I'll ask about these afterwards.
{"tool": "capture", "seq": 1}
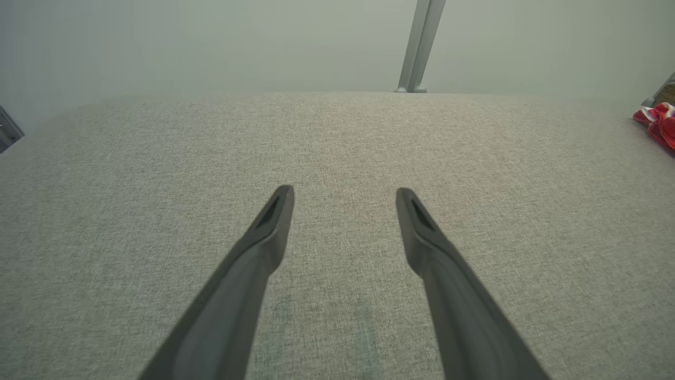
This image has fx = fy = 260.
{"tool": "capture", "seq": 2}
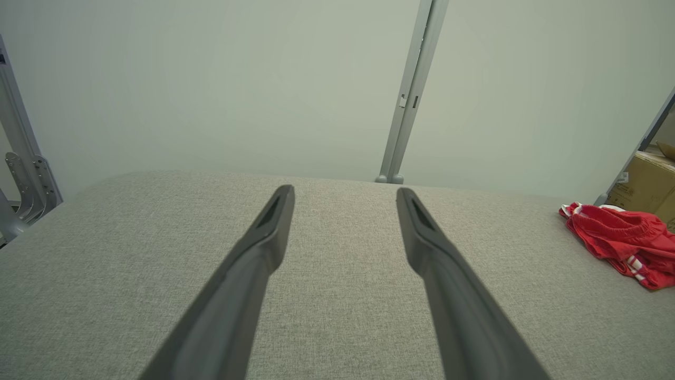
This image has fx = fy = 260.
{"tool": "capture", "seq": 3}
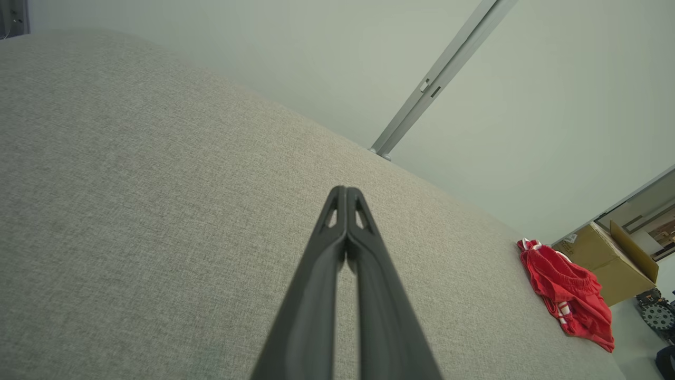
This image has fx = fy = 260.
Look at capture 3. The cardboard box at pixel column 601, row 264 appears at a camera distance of 858 mm.
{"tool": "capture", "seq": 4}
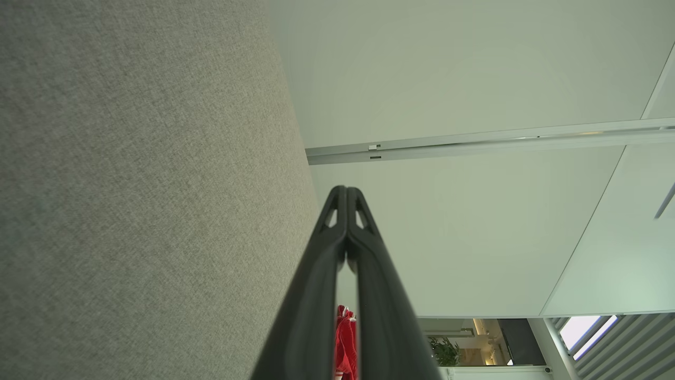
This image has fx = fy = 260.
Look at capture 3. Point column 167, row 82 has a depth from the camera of 283 mm.
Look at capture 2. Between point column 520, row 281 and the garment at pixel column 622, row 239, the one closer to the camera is point column 520, row 281.
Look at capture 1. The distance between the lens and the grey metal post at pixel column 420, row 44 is 550 mm.
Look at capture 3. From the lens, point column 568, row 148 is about 718 mm away.
